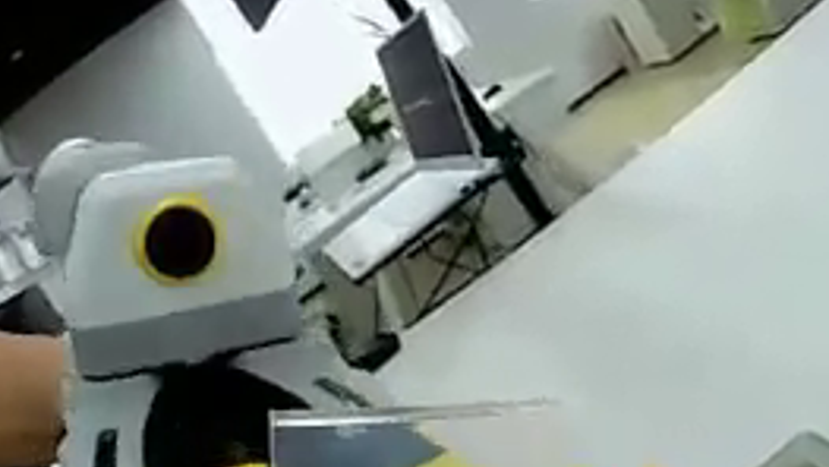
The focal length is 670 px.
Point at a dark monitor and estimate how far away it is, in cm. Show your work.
Location: (414, 64)
Opposite edges: (400, 26), (444, 155)
Apparent size = sqrt((444 - 400)^2 + (155 - 26)^2) = 136 px
Actual size: about 22.2 cm
Distance = focal length * actual size / apparent size = 670 * 22.2 / 136 = 109.4 cm
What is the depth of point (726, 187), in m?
0.665
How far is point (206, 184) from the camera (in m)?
0.195
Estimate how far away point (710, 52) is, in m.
4.036
